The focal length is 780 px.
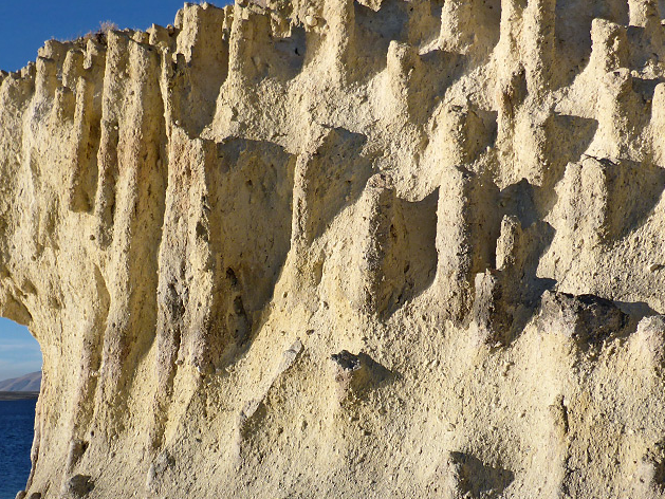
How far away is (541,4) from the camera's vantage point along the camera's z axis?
6268mm

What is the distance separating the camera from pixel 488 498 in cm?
505

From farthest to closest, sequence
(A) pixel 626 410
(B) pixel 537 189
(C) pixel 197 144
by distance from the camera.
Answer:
(C) pixel 197 144 > (B) pixel 537 189 > (A) pixel 626 410

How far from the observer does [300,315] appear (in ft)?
21.4

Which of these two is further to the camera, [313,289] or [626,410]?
[313,289]

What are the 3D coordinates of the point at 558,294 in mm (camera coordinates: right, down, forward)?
(1495, 301, 5226)

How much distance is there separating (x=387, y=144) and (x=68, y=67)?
4000 millimetres

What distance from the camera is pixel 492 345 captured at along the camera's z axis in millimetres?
5483

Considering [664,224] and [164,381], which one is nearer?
[664,224]

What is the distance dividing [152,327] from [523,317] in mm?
3728

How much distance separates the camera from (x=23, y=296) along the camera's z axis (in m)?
9.71

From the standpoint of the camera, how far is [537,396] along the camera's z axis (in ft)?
17.1

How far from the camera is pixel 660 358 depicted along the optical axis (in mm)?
4813

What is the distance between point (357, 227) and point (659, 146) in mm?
2236

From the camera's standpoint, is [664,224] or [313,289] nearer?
[664,224]

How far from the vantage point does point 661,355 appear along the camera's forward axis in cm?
481

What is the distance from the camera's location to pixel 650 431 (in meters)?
4.72

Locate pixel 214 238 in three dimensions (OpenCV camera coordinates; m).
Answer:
(-1.05, -0.10, 6.87)

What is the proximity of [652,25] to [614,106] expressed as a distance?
0.94 meters

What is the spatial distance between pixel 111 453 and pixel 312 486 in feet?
8.19

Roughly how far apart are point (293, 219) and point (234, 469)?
215cm

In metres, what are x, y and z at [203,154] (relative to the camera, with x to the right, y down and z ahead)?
(-1.14, -0.83, 6.91)

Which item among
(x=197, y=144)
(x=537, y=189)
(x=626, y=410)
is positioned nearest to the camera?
(x=626, y=410)
